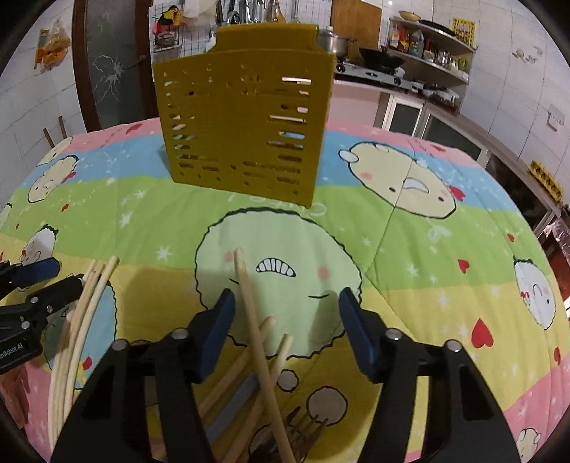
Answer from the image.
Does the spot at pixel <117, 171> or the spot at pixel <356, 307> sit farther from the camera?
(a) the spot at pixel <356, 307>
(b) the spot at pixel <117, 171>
(b)
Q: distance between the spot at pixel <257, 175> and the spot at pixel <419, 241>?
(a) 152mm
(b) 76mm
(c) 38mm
(a)
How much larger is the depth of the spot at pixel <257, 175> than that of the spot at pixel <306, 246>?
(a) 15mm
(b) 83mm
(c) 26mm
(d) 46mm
(c)
